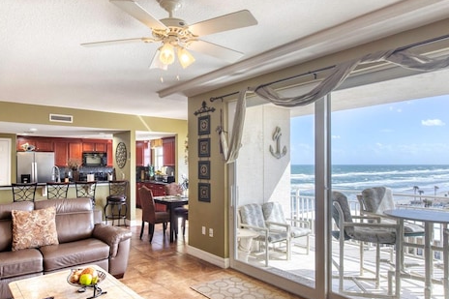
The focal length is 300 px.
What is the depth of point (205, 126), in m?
4.55
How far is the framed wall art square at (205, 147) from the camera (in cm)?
455.1
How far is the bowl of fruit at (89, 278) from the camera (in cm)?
229.1
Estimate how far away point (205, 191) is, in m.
4.57
